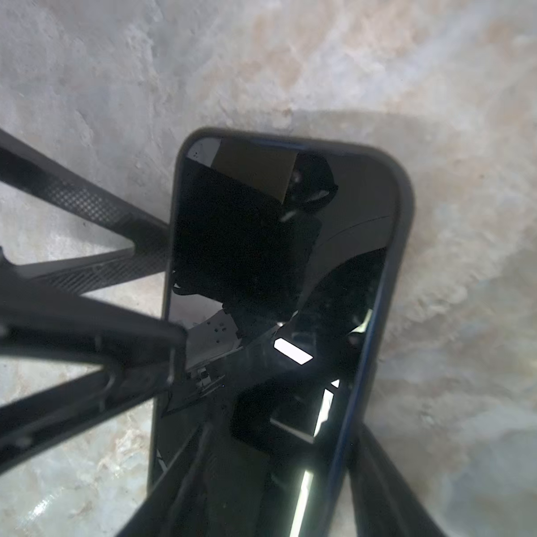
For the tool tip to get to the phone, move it 0.2 inches right, 2.3 inches up and 0.8 inches forward.
